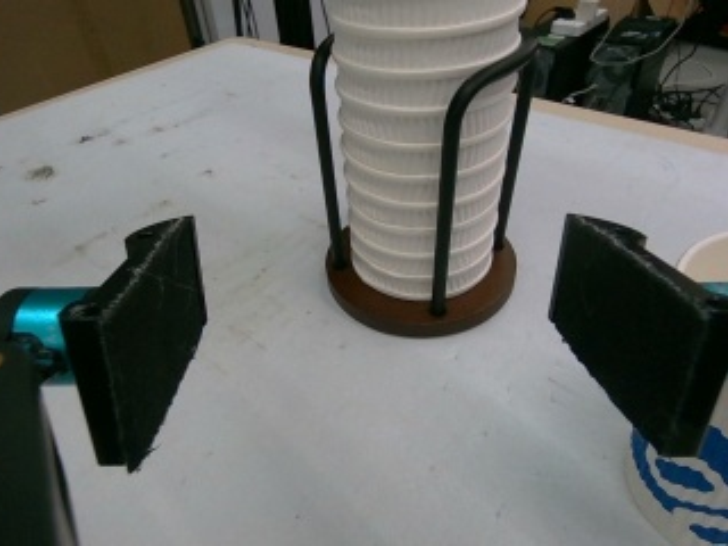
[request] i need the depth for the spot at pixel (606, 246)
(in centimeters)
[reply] 9.5
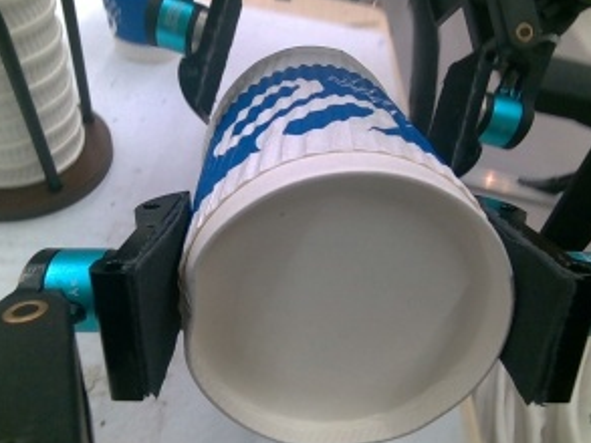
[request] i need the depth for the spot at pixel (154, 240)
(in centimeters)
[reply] 8.1
